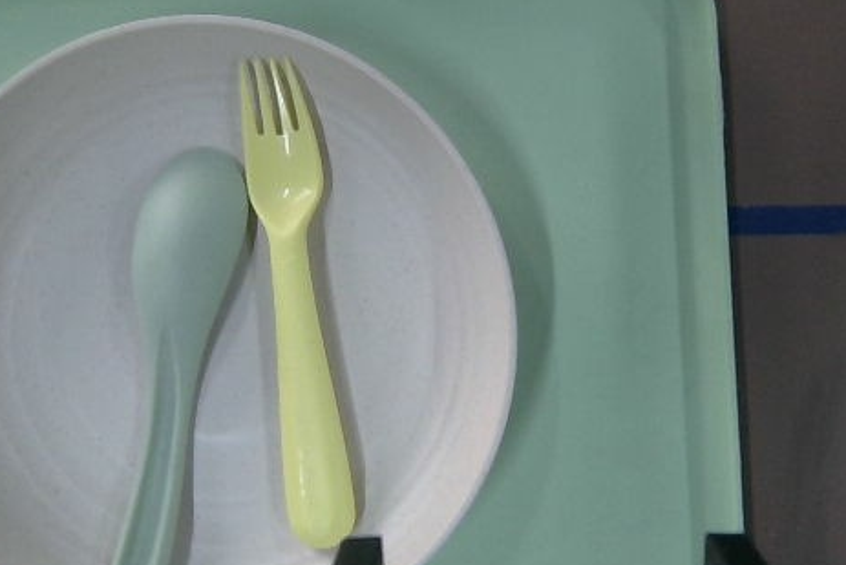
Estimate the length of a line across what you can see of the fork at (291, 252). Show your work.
True span ≈ 16.0 cm
Edge pixels: (273, 59), (320, 547)
Span in pixels = √((320 - 273)² + (547 - 59)²) = 490 px
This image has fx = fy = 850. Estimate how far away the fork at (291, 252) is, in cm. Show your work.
Depth = focal length · true span / span in pixels = 850 · 16.0 / 490 = 27.8 cm
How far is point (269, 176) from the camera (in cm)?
27.9
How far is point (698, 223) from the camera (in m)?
0.287
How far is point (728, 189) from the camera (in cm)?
28.8
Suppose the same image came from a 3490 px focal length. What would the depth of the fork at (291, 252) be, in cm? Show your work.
Depth = focal length · true span / span in pixels = 3490 · 16.0 / 490 = 114.0 cm
